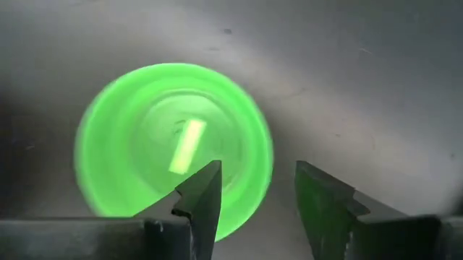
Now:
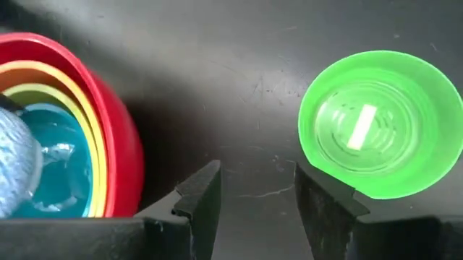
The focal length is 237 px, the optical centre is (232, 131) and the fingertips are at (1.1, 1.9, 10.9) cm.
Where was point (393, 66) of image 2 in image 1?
[202, 76]
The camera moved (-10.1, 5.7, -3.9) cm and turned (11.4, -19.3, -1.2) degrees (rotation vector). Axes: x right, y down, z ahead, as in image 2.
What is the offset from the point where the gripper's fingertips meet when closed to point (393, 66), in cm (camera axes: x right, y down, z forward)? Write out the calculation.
In image 1: (202, 76)
Lens distortion: small
Without the rotation = (202, 76) rotated by (-11.4, 19.3, 1.2) degrees = (283, 124)
Disparity in x = 283 - 393 = -110 px
Pixels from centre = 283 - 232 = 51 px
Depth = (focal length * move right - pixels from centre * move ahead) / disparity = (237 * (-10.1) - 51 * (-3.9)) / (-110) = (-2393.7 - (-198.9)) / (-110) = -2194.8 / (-110) = 20.0 cm
Right of the camera ~ 13.9 cm
Down from the camera ~ -5.5 cm
From the fingertips = (right, down, depth) - fingertips = (13.9, -5.5, 20.0) - (1.1, 1.9, 10.9) = (12.8, -7.4, 9.1) cm
Between the fingers? no
